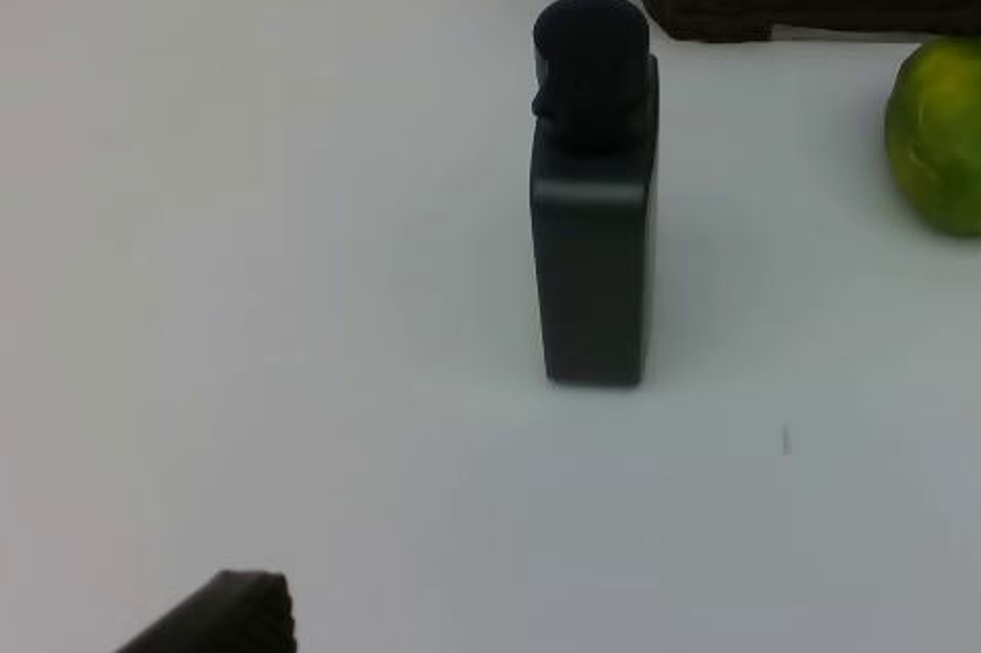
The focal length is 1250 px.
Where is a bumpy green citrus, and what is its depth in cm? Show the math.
Position in the image: (977, 116)
Edges: (976, 40), (976, 233)
Span in the image = 233 - 40 = 193 px
Real span ≈ 7.1 cm
Depth = focal length · real span / span in the image = 1250 · 7.1 / 193 = 46.0 cm
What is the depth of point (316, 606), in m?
0.382
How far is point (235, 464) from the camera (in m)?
0.411
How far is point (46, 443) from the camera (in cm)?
41.3
